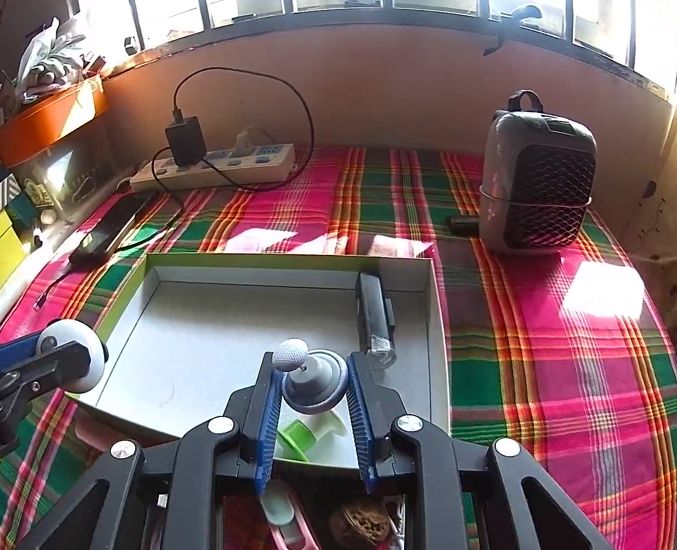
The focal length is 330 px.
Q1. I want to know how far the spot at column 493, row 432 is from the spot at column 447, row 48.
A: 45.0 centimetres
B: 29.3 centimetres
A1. A: 45.0 centimetres

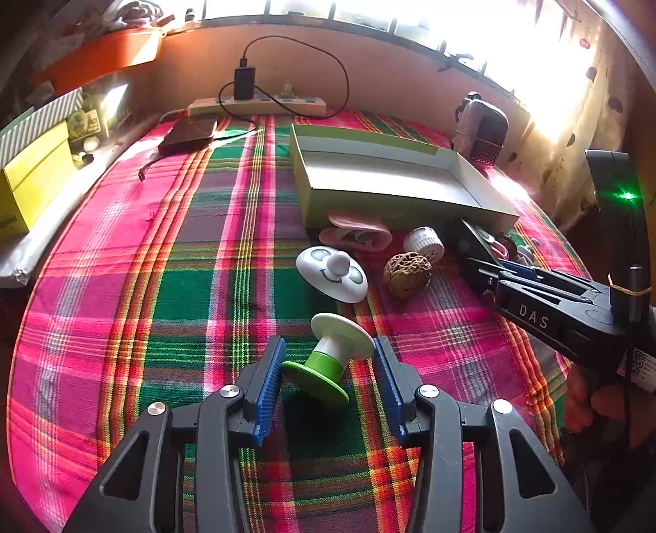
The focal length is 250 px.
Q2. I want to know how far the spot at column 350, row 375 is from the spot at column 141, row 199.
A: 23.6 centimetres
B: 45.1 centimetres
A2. A: 23.6 centimetres

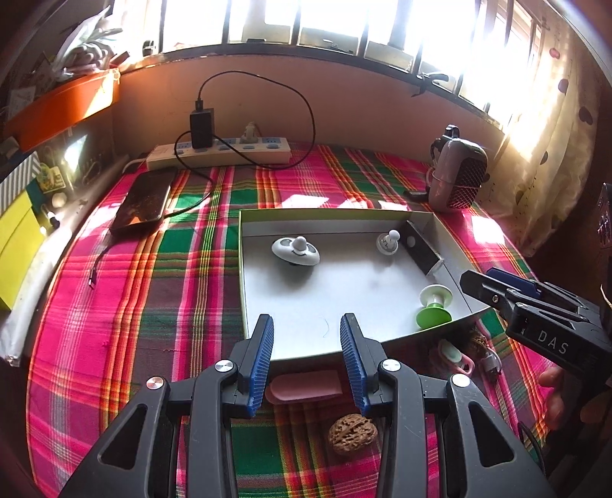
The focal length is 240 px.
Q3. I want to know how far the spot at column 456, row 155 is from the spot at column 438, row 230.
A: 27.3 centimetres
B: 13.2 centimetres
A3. B: 13.2 centimetres

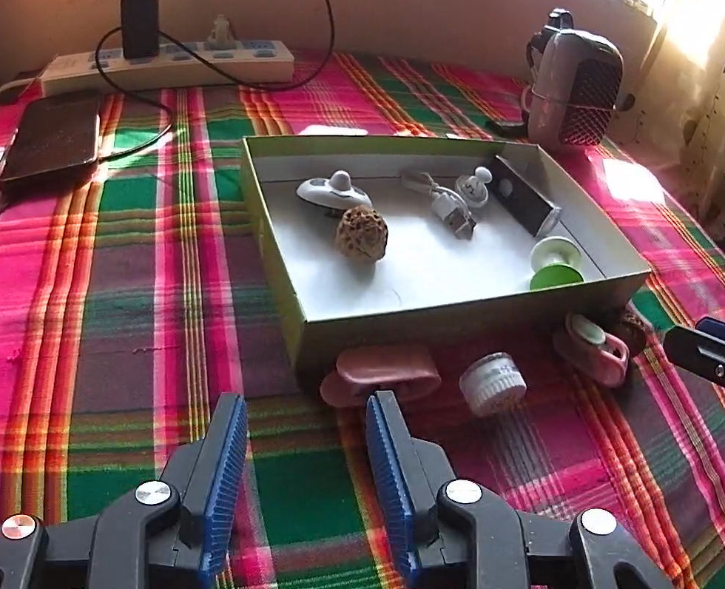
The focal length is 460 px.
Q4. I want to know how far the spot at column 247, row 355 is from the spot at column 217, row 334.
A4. 1.8 centimetres.

